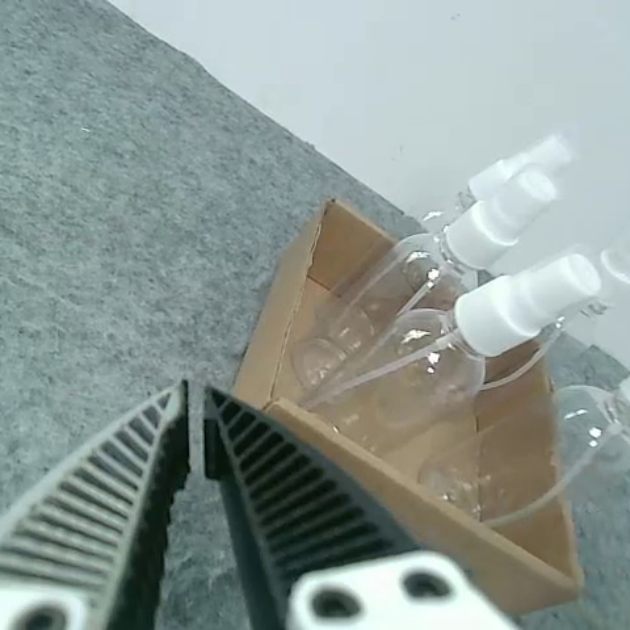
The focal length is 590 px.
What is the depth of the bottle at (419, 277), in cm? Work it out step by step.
True size ≈ 13.3 cm
Edge pixels: (293, 351), (552, 201)
Apparent size = √((552 - 293)² + (351 - 201)²) = 299 px
Depth = focal length · true size / apparent size = 590 · 13.3 / 299 = 26.2 cm
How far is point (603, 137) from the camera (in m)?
0.403
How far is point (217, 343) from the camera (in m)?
0.263
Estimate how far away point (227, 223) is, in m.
0.324
